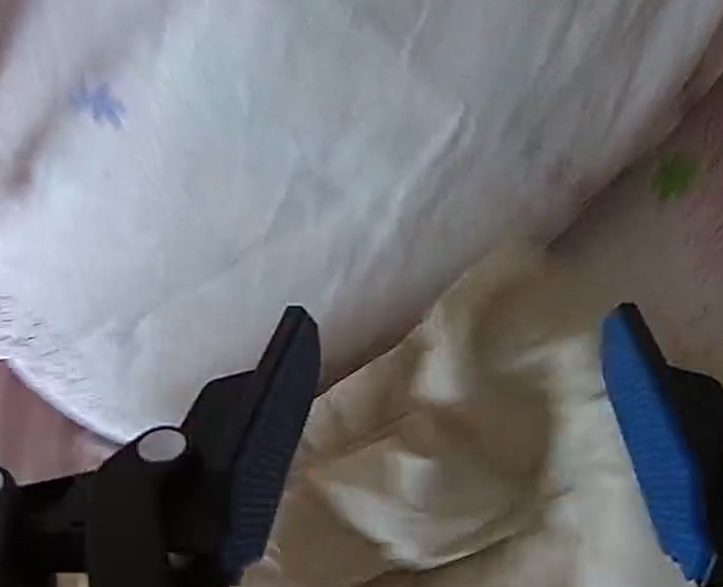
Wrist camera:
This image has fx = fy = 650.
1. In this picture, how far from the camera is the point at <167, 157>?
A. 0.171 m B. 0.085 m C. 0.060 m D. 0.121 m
A
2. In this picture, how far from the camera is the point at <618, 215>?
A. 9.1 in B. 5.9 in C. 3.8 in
A
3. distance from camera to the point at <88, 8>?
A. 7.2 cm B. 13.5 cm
B
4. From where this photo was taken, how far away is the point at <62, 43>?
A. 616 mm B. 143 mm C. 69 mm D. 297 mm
B
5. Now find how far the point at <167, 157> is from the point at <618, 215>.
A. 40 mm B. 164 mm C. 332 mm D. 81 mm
B
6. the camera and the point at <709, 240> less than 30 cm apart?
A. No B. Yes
B
